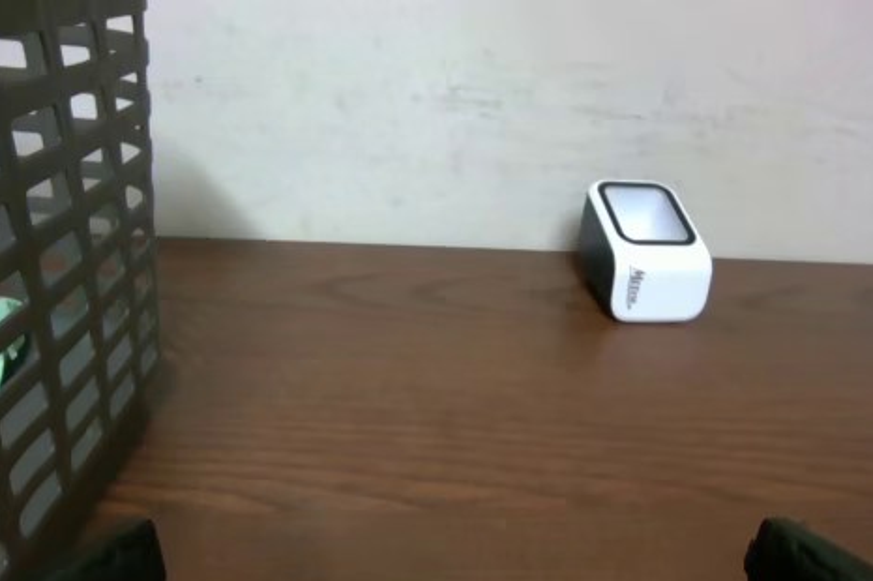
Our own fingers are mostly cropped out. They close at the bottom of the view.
Query: How much more must the gripper move forward for its fingers to be level with the basket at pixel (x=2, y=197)?
Result: 0.120m
Query: In the gripper's frame, what is the left/right and up/down move toward the basket?
Result: left by 0.141m, then up by 0.028m
